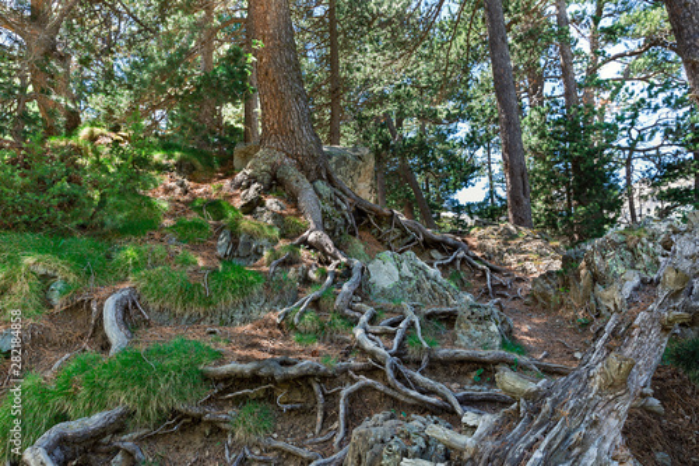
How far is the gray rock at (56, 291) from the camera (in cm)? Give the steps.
Endpoints: (63, 280), (50, 305)
True size ≈ 33.4 cm
Size in the image = √((63 - 50)² + (305 - 280)²) = 28 px
Focal length ≈ 400 px
Depth = focal length · true size / size in the image = 400 · 33.4 / 28 = 477.1 cm
